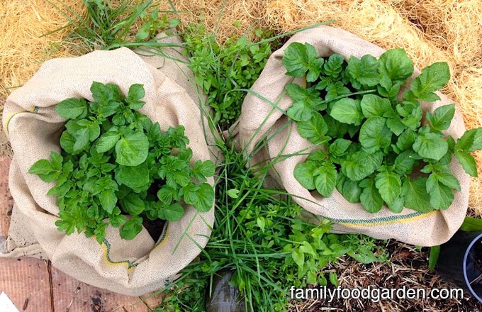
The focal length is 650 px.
**Question:** camera to the burlap sack at (293, 143) distance pls
Answer in metres. Roughly is fine.
**Answer:** 1.3 meters, roughly.

**Question:** What depth would a depth sensor at the camera report for pixel (312, 185)? Answer in metres. Roughly is fine.
**Answer:** The depth is 1.3 meters.

**Question:** What's the camera's distance to the green potato leaf at (431, 81)? Answer in metres. Roughly is fine.
**Answer:** The depth is 1.2 meters.

**Question:** how far away is the leafy green foliage at (121, 166) from the camera in this shot
Answer in metres. Roughly is fine.
**Answer:** The leafy green foliage at (121, 166) sits about 1.2 meters away.

**Question:** Report the depth difference of pixel (24, 50) with respect to pixel (50, 215). Answer in metres. Roughly is fine.
**Answer:** My estimate is 0.2 meters.

